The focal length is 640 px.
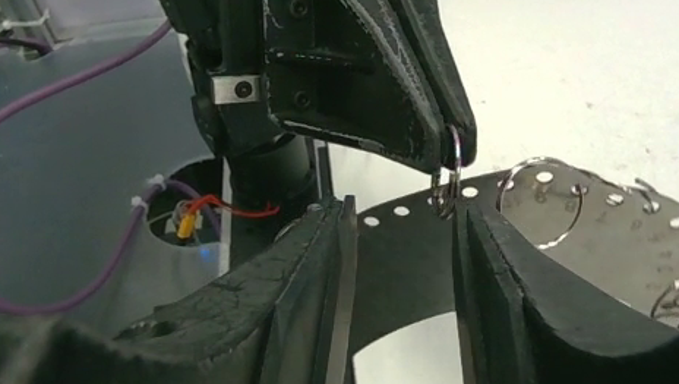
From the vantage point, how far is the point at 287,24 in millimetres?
201

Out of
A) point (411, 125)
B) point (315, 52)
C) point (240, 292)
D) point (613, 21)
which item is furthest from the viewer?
point (613, 21)

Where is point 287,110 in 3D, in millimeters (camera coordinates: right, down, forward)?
(-16, -26, 205)

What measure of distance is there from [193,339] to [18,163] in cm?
59.8

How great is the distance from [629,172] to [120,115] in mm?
470

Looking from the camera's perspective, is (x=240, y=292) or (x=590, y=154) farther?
(x=590, y=154)

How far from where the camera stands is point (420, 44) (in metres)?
0.169

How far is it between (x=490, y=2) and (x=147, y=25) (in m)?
0.385

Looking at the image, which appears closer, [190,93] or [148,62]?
[190,93]

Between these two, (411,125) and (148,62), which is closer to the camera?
(411,125)

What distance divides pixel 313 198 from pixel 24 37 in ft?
1.323

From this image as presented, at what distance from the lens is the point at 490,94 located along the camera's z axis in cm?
58.5

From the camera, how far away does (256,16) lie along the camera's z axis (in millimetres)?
217

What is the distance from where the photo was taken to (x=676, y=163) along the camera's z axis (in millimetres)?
502

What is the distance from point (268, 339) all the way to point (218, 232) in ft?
1.470

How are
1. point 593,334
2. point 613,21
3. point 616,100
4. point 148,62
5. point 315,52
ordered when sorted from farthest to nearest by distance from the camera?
point 148,62 > point 613,21 > point 616,100 > point 315,52 > point 593,334

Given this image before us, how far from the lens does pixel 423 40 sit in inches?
6.67

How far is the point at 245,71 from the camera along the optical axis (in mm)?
220

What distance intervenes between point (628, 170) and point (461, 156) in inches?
15.88

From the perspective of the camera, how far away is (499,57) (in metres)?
0.618

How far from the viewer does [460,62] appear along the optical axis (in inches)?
24.43

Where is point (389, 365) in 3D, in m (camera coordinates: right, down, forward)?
(0.034, 0.112, 0.423)

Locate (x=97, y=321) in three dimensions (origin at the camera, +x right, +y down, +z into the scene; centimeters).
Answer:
(-16.9, 9.0, 48.1)
